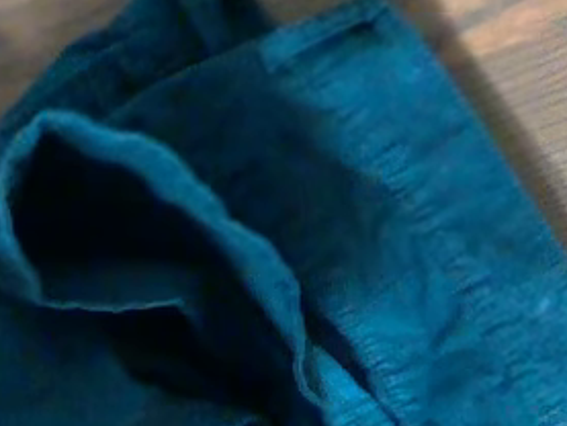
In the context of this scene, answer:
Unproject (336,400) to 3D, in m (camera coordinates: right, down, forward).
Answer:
(0.023, 0.081, 0.284)

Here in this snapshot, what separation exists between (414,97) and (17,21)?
6.58 inches

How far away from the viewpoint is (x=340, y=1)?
0.864 ft

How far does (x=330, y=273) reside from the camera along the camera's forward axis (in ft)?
0.902

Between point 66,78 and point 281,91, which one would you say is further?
point 66,78

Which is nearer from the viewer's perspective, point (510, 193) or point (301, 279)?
point (510, 193)

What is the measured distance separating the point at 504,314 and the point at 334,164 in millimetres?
90

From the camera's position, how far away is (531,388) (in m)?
0.260

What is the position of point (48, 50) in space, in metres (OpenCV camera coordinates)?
(-0.097, -0.067, 0.288)

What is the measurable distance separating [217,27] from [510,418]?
198 millimetres

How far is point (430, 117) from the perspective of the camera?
25.0 centimetres

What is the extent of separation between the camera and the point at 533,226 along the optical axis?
0.250 m

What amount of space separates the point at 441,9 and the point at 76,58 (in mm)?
147

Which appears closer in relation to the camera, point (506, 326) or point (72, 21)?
point (506, 326)

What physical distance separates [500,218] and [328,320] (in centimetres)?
8.3

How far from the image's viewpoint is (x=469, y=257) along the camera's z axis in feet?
0.845

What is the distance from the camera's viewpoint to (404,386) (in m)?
0.278

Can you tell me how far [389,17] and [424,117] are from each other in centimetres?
3.9

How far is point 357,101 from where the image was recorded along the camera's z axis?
255 millimetres

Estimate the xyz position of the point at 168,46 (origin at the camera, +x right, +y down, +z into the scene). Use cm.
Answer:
(-4.5, -6.6, 27.2)

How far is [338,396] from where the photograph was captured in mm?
284
